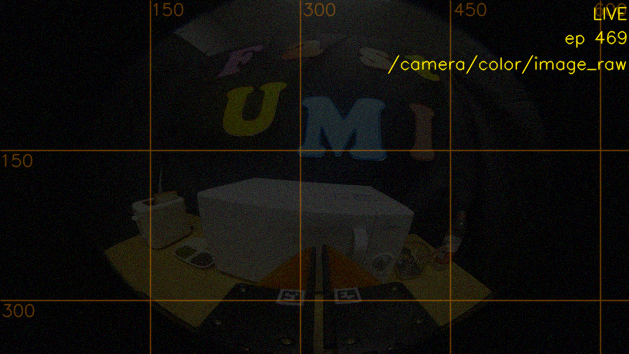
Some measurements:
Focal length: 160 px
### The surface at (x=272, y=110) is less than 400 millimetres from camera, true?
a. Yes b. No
b

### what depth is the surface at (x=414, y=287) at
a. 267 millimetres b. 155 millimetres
a

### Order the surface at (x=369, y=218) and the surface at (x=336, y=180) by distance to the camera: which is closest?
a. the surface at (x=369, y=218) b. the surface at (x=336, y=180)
a

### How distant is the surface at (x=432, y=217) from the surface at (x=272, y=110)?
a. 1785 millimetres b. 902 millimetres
b

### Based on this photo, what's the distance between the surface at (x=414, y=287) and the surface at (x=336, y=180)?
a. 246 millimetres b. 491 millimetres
b

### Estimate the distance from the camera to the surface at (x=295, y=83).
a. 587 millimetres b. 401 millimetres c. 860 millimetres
a

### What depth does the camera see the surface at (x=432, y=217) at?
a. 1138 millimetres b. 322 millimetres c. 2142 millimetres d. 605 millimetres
d

